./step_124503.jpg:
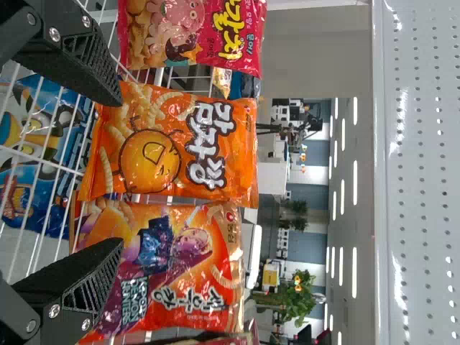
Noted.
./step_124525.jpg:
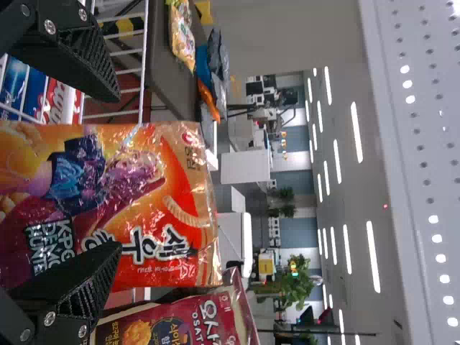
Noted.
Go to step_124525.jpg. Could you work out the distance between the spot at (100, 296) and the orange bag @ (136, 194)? 4.6 in
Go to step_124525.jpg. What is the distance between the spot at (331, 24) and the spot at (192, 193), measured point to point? 77.7 in
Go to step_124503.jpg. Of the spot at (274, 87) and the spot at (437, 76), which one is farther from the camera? the spot at (274, 87)
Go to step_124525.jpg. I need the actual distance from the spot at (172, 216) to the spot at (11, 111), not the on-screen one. 8.3 in
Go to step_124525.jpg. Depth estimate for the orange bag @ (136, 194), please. 9.7 in
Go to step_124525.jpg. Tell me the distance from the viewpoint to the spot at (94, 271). 5.2 in
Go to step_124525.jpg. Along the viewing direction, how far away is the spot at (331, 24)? 72.6 in
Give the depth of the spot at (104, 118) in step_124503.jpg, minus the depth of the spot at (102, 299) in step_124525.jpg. 8.0 in
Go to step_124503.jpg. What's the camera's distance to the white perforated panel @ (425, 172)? 14.3 in
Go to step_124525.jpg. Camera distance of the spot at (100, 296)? 5.5 in
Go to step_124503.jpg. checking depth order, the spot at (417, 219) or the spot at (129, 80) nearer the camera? the spot at (417, 219)
